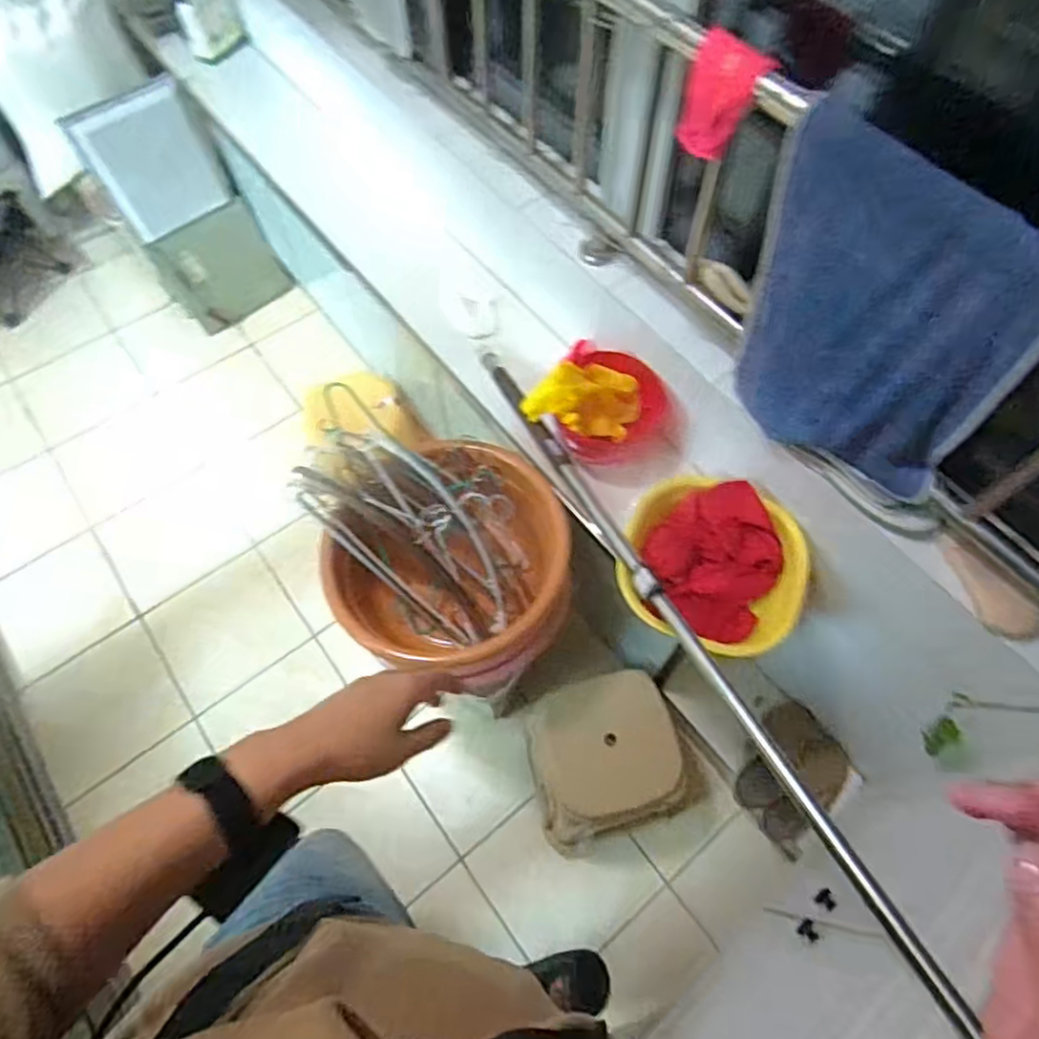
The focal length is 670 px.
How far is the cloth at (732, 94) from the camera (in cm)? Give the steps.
Edges: (746, 42), (681, 148)
True size ≈ 14.1 cm
Apparent size = √((746 − 681)² + (148 − 42)²) = 124 px
Distance from the camera = focal length × true size ÷ apparent size = 670 × 14.1 ÷ 124 = 76.2 cm
